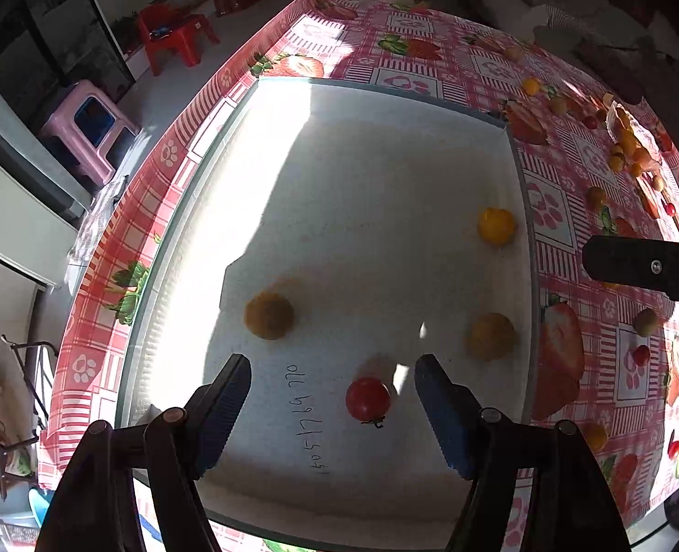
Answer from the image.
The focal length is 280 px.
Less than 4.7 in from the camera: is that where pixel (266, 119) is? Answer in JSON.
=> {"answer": false}
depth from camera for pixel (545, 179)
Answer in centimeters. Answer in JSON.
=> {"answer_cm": 19.9}
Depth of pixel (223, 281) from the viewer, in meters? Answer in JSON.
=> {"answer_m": 0.160}
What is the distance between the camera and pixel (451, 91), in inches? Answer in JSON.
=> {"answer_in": 9.5}
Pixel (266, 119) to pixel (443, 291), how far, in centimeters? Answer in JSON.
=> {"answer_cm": 19.3}
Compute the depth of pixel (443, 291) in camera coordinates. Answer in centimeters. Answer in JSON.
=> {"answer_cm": 16.0}
